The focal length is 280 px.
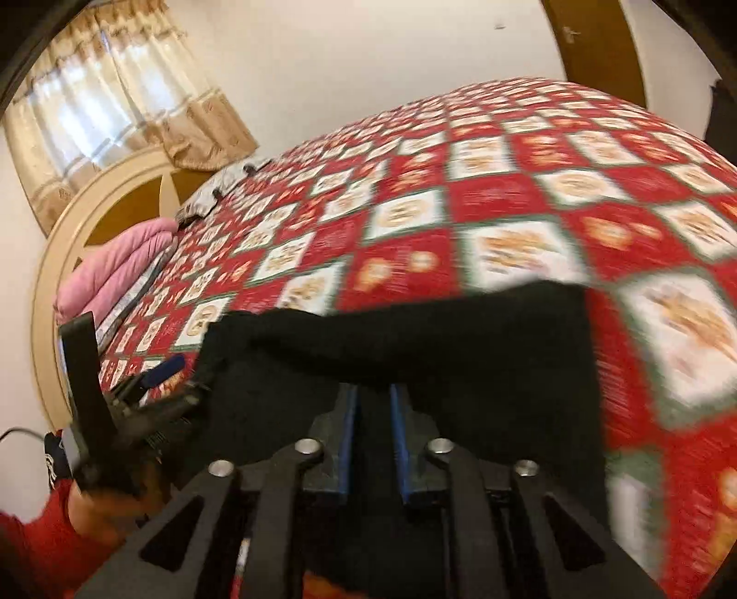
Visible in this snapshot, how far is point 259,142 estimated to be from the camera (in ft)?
5.90

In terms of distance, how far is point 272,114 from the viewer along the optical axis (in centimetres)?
167.1

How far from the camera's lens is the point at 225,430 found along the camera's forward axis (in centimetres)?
15.6

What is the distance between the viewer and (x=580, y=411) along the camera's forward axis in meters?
0.09

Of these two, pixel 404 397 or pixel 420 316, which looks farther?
pixel 420 316

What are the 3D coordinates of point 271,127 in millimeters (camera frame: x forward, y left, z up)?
(1746, 781, 1471)

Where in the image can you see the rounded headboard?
[69,240]

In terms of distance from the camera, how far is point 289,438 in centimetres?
13.6

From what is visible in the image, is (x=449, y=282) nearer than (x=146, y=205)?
Yes

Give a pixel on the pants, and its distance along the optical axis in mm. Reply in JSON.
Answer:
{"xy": [461, 350], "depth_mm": 127}

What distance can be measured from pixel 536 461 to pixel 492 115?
616mm

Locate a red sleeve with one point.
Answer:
[46, 544]

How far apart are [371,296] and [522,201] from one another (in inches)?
6.44

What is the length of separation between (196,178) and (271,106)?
3.032ft

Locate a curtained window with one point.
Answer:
[115,92]

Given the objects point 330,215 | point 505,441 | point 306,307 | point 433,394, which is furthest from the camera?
point 330,215

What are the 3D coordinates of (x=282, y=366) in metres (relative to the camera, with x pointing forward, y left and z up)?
(0.176, 0.058, -0.032)

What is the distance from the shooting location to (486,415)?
0.11 m

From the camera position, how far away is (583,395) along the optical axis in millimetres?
93

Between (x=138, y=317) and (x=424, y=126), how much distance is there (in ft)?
2.69

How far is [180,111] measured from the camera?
42.44 inches
